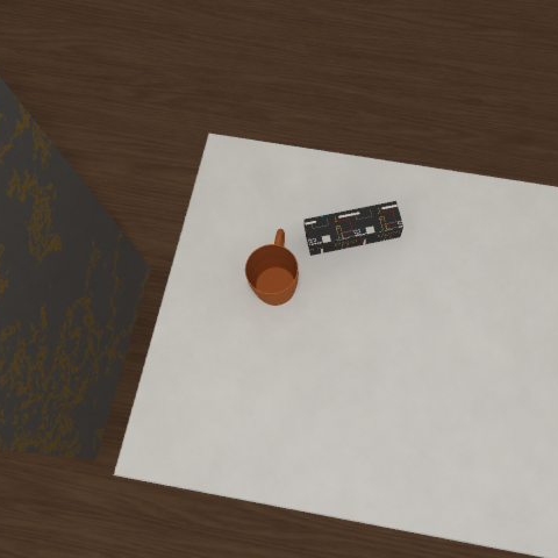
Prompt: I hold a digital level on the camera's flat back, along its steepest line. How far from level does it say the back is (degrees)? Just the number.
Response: 20

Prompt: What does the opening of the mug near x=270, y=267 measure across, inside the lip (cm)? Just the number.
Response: 7.3

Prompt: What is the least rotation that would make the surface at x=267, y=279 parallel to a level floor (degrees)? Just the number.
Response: 0

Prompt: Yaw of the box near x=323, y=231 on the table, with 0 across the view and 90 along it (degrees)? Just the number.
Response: 11

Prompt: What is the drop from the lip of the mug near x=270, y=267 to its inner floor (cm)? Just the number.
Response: 7.5

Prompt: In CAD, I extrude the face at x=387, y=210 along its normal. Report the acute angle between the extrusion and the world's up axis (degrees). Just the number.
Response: 0

